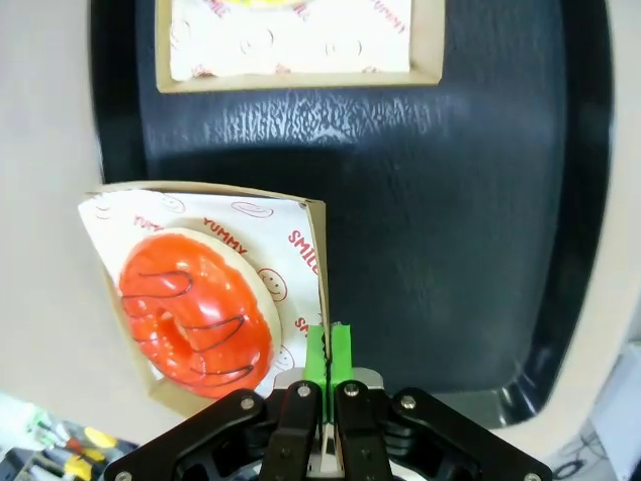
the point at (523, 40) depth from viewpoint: 6.2 in
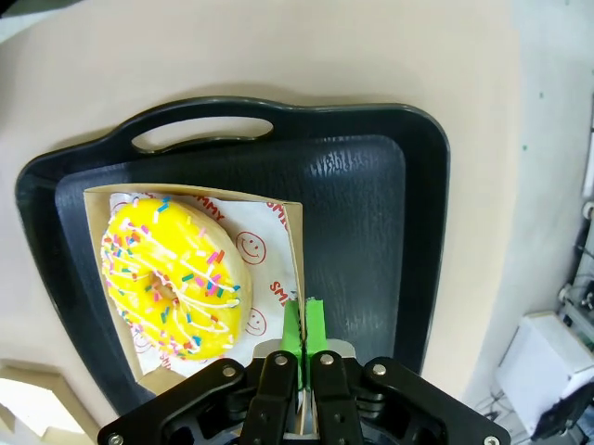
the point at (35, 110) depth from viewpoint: 7.0 in
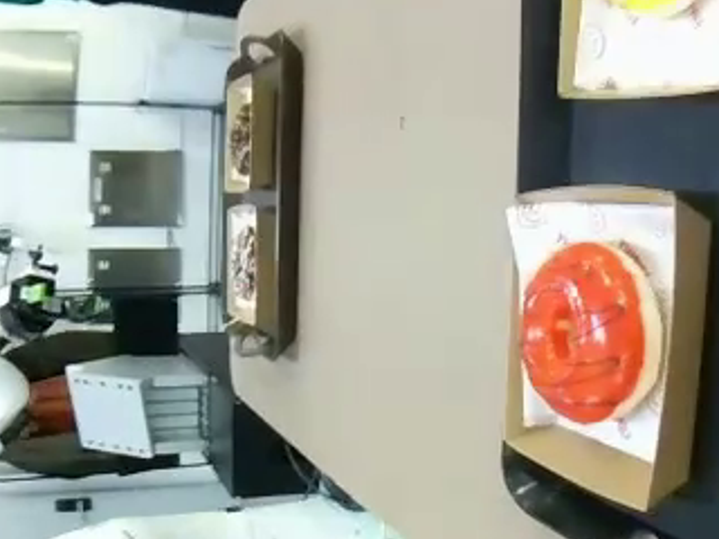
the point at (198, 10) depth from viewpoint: 115.7 in
